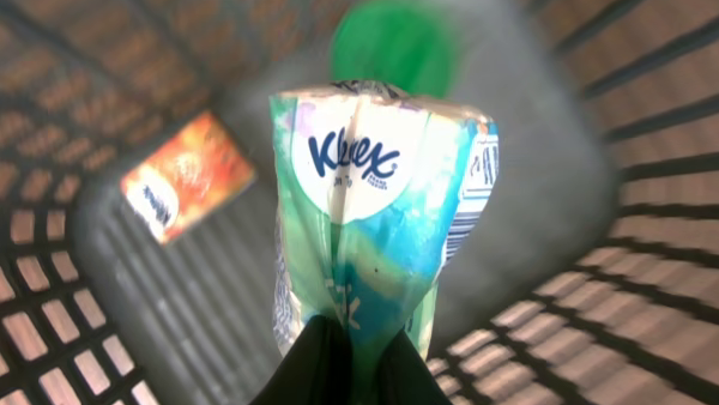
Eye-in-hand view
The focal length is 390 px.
[INFO] the basket at (665, 140) distance from viewpoint: 23 cm.
[INFO] the tissue pack at (379, 189) distance from viewpoint: 8 cm.
[INFO] the spot at (76, 239) distance from viewpoint: 26 cm.
[INFO] the spot at (350, 273) distance from viewpoint: 8 cm.
[INFO] the spot at (37, 144) distance from viewpoint: 20 cm.
[INFO] the spot at (398, 354) distance from viewpoint: 7 cm.
